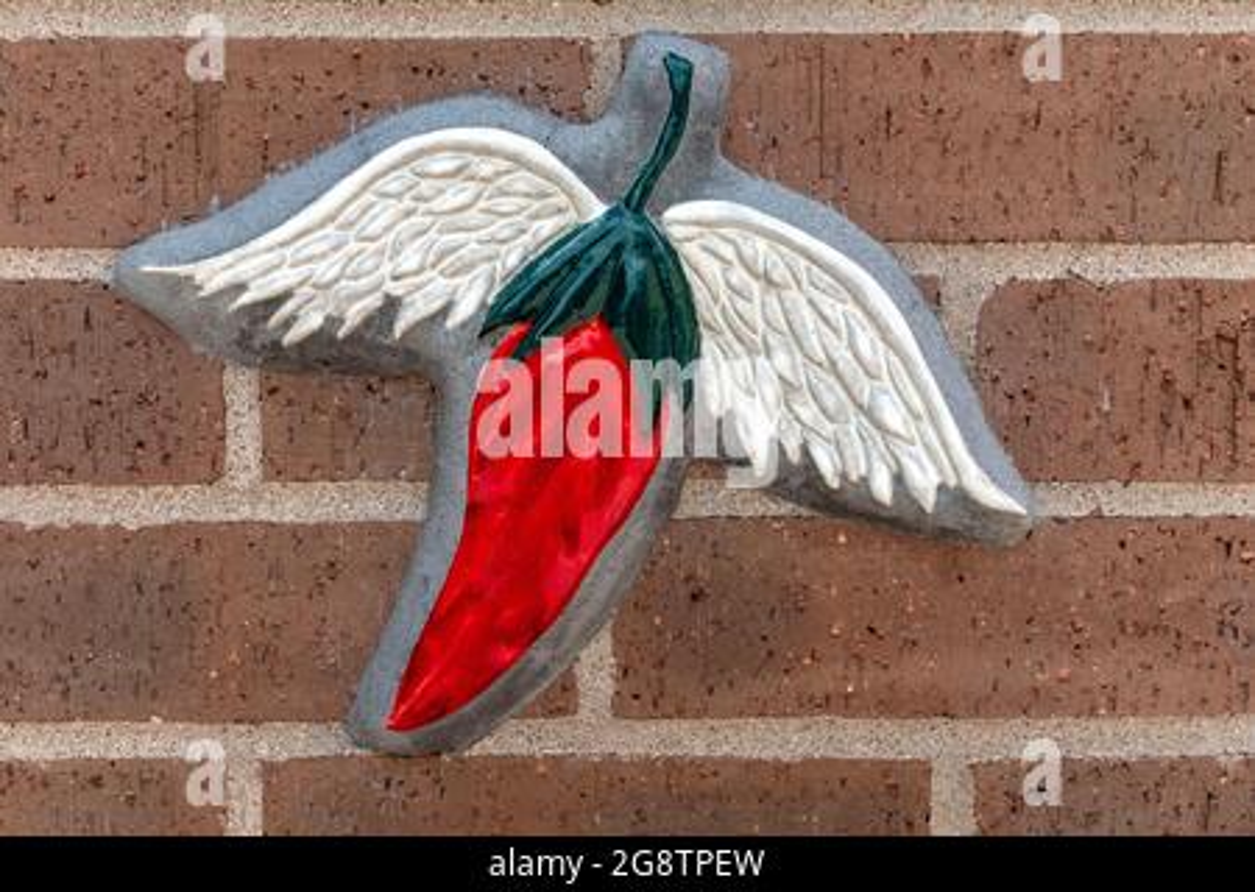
The feathered wing near (x=405, y=235) is how far from the camera, in cm?
Answer:
about 75.0 cm
The red chili pepper sculpture near (x=573, y=486) is how far from the camera, in cm?
Answer:
about 76.0 cm
The red brick near (x=595, y=795) is how far from the camera, in cm?
Answer:
about 78.4 cm
The green stem near (x=665, y=137) is how far from the camera, in cm?
Answer:
about 74.6 cm
Pixel (x=1072, y=380) is how far from the camera, in cm?
Answer:
about 76.9 cm
Pixel (x=436, y=447) is how far from the camera, in cm?
Answer:
about 76.4 cm
How far away does pixel (x=227, y=154) sit from the point where this was shot, in cm?
Answer:
about 75.7 cm
